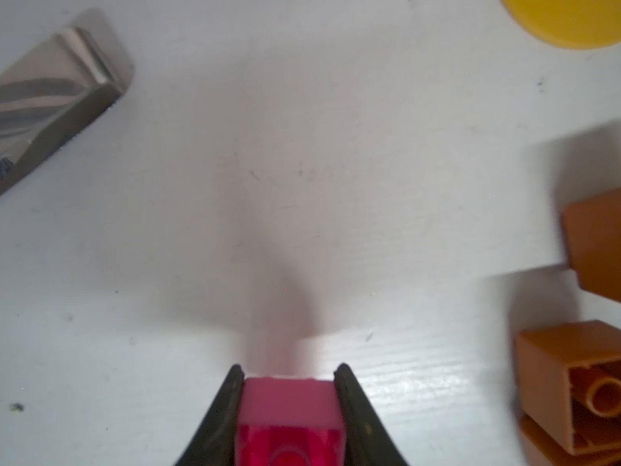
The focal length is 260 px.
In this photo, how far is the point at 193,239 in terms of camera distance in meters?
0.102

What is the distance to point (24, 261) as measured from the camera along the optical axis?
0.328 ft

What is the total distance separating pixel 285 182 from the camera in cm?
10.1

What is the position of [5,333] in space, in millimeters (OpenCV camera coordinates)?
(-133, 41, 104)

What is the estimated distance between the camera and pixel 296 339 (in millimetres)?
111

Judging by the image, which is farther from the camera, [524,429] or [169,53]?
[524,429]

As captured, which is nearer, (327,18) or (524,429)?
(327,18)

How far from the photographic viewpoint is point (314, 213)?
103 mm

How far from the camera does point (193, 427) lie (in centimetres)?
11.5

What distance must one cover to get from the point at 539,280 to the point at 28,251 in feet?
0.674

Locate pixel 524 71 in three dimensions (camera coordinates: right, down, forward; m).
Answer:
(0.075, -0.053, 0.098)

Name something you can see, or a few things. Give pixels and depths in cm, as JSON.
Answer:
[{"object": "metal blade", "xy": [9, 133], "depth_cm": 8.2}, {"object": "pink lego", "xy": [290, 402], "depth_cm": 7.8}]

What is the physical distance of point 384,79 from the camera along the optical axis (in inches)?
3.78

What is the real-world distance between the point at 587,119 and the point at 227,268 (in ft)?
0.464

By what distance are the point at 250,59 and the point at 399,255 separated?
8.9cm

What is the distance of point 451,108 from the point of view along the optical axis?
9.8cm

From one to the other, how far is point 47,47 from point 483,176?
0.157m
